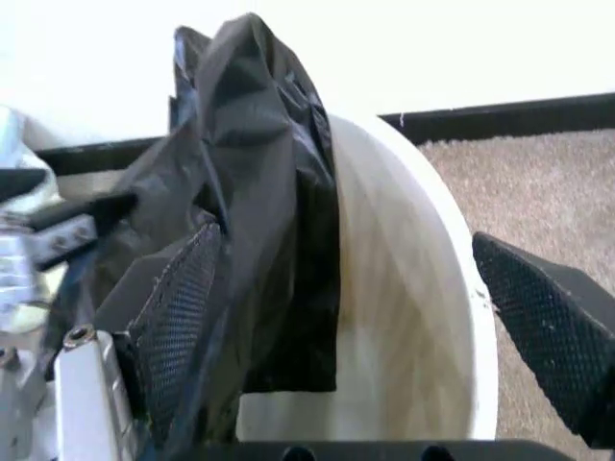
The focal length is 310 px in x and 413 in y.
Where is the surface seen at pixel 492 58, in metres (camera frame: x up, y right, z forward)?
(0.181, 0.262, 0.428)

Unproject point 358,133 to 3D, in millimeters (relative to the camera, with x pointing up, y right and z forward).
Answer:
(54, 40, 228)

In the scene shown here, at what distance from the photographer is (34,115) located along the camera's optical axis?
1.813 feet

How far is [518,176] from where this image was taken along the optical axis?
0.48 m

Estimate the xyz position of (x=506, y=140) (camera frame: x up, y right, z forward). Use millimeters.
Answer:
(112, 331, 504)

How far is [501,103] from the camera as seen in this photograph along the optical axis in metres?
0.48

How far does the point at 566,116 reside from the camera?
0.48 metres

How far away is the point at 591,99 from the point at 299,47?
0.44m

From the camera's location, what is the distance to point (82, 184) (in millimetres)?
619

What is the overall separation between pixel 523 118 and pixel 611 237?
0.561ft

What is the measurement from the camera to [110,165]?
0.61m

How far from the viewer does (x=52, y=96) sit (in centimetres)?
52.1

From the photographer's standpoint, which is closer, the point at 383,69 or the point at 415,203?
the point at 415,203

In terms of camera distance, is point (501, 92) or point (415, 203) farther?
point (501, 92)

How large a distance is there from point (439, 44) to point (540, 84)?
167 mm

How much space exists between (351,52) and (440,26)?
4.62 inches

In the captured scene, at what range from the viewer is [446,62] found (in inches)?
17.27

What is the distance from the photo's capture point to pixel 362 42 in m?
0.43

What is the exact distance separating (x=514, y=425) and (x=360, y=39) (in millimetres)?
406

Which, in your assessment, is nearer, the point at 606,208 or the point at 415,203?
the point at 415,203

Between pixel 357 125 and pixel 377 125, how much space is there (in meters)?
0.01
